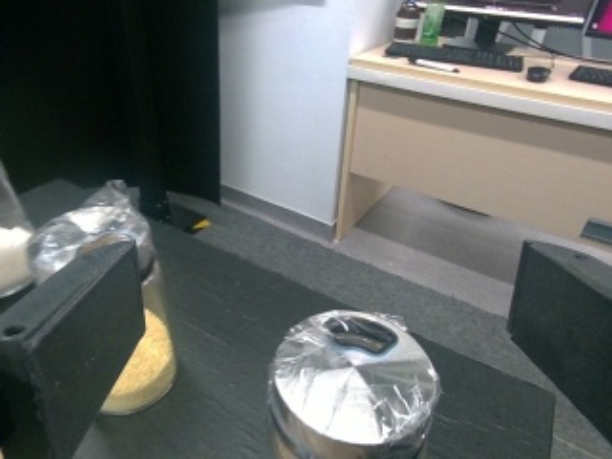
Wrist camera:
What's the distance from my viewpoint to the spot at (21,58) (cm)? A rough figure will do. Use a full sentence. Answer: From where the picture was taken, the spot at (21,58) is about 112cm away.
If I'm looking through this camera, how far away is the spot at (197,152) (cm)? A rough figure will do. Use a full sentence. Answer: The spot at (197,152) has a depth from the camera of 165cm.
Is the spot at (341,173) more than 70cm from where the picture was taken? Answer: Yes.
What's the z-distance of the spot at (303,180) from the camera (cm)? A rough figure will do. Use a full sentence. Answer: The estimated depth of the spot at (303,180) from the camera is 181cm.
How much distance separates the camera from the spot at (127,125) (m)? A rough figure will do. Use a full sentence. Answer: The depth of the spot at (127,125) is 1.49m.
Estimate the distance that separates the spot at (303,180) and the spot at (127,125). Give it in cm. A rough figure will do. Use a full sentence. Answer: The segment joining the spot at (303,180) and the spot at (127,125) has a length of 73cm.
